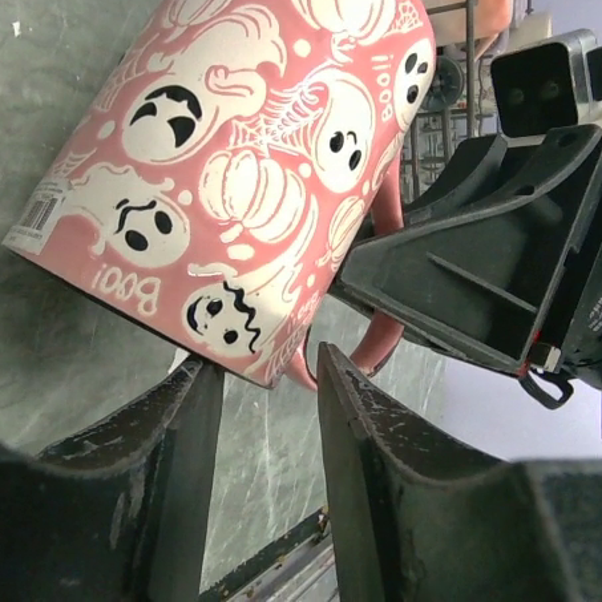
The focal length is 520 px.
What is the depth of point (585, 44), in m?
0.227
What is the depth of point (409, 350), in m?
0.577
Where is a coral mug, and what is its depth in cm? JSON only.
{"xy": [203, 202], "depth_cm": 11.9}
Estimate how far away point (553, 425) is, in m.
0.724
